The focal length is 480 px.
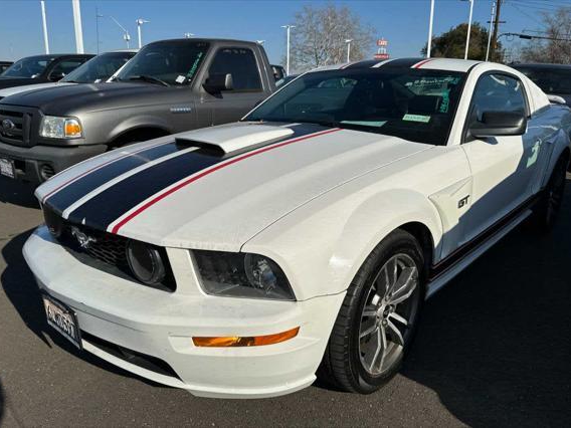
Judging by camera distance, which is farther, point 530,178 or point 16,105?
point 16,105

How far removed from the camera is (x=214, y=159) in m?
2.44

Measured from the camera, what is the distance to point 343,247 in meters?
1.83

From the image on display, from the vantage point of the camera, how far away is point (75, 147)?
14.5 feet

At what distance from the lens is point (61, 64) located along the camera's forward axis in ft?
30.1

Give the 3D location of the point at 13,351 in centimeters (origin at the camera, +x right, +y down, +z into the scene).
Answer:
(-147, 74, 263)

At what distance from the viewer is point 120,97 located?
4.68 metres

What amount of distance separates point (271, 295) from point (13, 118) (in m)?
4.24

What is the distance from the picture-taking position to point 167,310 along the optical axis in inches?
68.8

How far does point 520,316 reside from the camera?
3012 millimetres

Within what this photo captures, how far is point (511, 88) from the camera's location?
373 centimetres

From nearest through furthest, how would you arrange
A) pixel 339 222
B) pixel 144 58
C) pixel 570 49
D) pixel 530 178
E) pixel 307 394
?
pixel 339 222, pixel 307 394, pixel 530 178, pixel 144 58, pixel 570 49

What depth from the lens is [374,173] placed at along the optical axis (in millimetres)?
2236

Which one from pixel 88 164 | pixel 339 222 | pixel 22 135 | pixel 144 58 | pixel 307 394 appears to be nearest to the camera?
pixel 339 222

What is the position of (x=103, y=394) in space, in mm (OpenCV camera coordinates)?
(-858, 849, 2276)

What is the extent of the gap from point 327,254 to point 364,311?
1.61 ft

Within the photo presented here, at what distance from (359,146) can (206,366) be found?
4.63ft

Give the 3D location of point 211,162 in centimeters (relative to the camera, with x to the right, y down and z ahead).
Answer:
(-37, -26, 239)

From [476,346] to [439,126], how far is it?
1.27m

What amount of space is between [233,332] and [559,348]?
6.60ft

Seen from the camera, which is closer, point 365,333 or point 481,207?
point 365,333

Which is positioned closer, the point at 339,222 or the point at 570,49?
the point at 339,222

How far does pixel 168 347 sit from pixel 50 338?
1.35 metres
